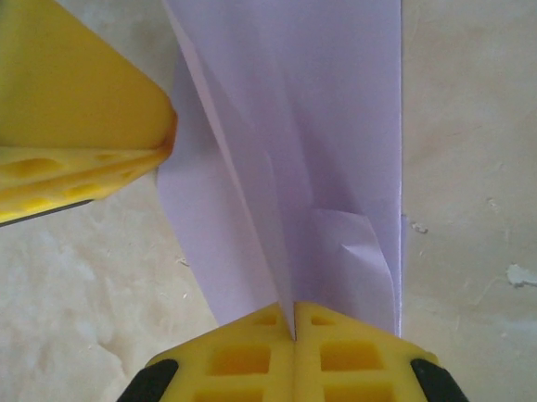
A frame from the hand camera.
What's the left-right separation from the fingertips to the paper at (288, 41)? Answer: Left by 0.1cm
What's the approach distance from the fingertips to the paper at (288, 41)? Answer: 6.0cm
